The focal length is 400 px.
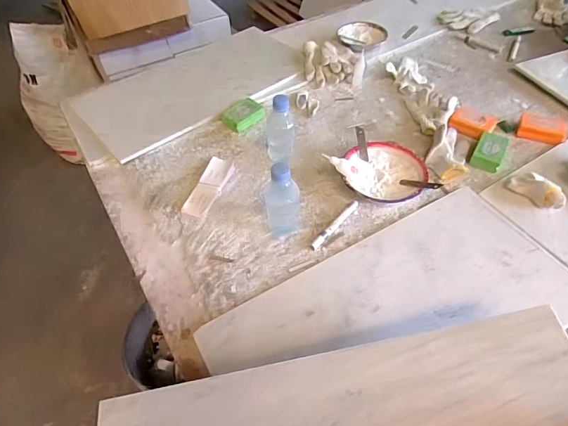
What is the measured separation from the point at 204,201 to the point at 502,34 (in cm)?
112.5

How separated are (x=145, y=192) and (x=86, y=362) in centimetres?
92.7

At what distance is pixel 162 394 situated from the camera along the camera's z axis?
1.704ft

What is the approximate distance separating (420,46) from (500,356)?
1.001m

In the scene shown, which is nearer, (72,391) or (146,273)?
(146,273)

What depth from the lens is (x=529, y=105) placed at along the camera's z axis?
1.024 meters

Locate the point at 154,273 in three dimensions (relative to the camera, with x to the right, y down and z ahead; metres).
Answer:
(-0.236, 0.111, 0.729)

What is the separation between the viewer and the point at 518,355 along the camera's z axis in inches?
19.58

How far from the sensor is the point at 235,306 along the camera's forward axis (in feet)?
2.203

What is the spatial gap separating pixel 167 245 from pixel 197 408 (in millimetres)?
345

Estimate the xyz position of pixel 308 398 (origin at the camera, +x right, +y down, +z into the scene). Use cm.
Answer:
(3.1, 23.2, 49.6)

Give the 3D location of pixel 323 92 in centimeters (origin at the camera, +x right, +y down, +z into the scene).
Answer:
(10.8, -32.6, 107.4)

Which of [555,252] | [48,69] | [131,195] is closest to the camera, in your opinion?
[555,252]

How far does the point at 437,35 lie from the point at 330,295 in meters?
0.987

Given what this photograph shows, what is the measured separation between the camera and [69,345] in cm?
148.8

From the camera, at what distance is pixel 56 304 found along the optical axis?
62.69 inches

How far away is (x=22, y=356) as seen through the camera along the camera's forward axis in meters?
1.456

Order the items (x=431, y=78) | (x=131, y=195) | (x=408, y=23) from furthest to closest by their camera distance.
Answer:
1. (x=408, y=23)
2. (x=431, y=78)
3. (x=131, y=195)

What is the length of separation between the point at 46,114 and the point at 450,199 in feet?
6.519

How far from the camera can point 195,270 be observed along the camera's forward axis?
28.82 inches

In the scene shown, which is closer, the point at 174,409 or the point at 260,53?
the point at 174,409

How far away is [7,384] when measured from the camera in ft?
4.544
